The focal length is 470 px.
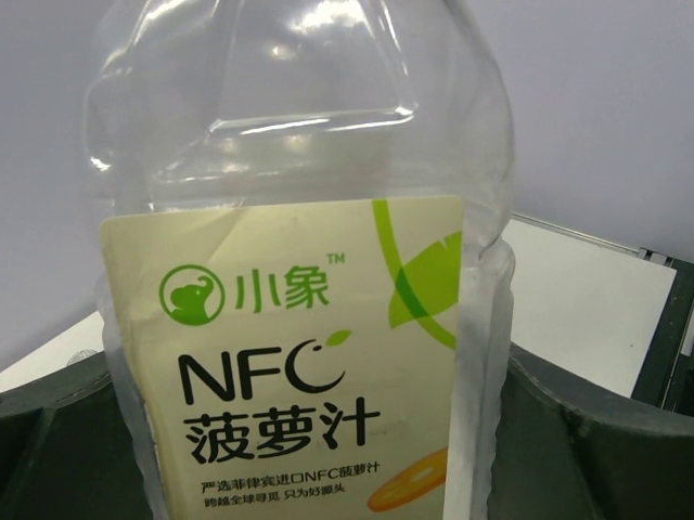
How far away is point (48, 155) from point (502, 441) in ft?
2.242

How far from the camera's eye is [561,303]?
0.682 meters

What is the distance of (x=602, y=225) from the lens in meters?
0.830

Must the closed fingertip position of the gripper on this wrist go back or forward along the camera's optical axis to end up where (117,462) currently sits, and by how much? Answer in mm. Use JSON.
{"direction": "back", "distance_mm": 59}

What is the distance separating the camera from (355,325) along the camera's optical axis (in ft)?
0.233

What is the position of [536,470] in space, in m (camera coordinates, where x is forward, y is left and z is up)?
(0.085, -0.035, -0.039)

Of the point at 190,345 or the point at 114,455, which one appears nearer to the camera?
the point at 190,345

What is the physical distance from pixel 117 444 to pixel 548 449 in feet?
0.262

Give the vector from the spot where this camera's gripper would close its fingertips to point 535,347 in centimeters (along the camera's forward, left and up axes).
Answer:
(47.4, -25.6, -9.8)

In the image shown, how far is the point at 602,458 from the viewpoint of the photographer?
0.205ft

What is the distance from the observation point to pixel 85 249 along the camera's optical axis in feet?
2.282

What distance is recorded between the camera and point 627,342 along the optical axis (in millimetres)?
618

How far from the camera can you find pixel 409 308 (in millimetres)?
72

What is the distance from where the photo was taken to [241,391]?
0.235ft

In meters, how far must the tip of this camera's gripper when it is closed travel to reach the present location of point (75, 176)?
0.634

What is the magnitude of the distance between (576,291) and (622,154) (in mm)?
244

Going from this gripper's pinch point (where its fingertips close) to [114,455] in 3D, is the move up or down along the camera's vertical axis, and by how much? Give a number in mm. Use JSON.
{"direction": "down", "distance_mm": 19}

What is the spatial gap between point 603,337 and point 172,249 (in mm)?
682

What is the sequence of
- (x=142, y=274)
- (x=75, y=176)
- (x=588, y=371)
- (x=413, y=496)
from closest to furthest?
(x=142, y=274) → (x=413, y=496) → (x=588, y=371) → (x=75, y=176)

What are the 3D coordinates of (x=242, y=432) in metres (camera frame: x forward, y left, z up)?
(0.074, 0.017, -0.028)

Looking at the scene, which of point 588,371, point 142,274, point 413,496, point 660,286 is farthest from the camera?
point 660,286

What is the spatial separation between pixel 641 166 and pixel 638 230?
4.57 inches

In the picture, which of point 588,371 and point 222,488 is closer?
point 222,488

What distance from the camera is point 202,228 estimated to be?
0.209 feet

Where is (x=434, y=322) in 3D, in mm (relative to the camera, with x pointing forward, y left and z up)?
(73, -14, -10)

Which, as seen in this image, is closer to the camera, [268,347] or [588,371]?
[268,347]

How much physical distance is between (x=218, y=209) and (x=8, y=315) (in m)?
0.737
